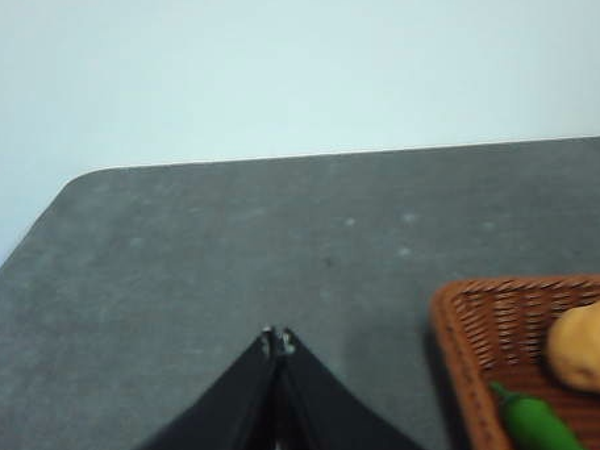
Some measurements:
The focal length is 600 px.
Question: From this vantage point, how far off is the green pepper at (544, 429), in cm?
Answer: 34.3 cm.

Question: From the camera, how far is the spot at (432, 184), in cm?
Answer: 72.1 cm.

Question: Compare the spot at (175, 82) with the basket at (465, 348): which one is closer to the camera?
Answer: The basket at (465, 348).

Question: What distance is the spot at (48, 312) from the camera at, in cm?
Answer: 53.5 cm.

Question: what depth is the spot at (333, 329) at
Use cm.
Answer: 49.4 cm.

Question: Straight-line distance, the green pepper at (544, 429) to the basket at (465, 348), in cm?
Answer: 6.2 cm.

